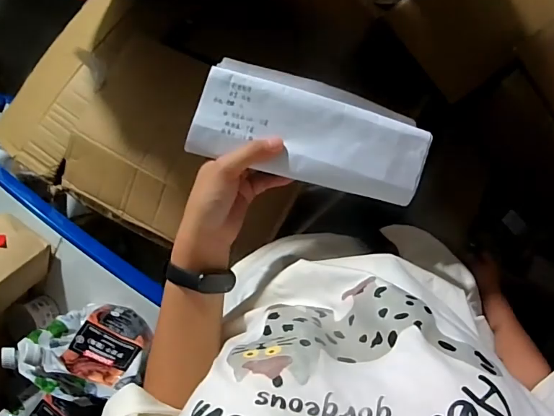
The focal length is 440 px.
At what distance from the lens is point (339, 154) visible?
393 millimetres

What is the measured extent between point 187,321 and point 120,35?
0.708m

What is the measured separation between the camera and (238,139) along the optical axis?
1.299 feet

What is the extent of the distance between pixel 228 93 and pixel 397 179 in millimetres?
172

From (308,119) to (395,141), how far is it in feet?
0.262

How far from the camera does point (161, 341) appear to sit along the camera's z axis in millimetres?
396

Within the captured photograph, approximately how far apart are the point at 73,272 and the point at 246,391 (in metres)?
0.584

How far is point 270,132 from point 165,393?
263mm

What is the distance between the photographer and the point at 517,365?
1.350 feet

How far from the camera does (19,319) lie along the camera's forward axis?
2.180 feet

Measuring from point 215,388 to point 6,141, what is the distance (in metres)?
0.875

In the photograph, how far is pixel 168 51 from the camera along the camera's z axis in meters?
0.819

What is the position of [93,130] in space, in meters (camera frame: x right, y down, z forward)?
(-0.352, -0.151, 0.788)

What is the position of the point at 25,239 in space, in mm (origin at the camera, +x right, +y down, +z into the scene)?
(-436, 44, 674)

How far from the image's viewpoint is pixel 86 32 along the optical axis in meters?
0.904

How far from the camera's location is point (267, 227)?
0.743 meters

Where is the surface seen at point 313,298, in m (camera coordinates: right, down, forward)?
(0.032, 0.080, 0.388)

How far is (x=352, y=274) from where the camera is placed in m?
0.371
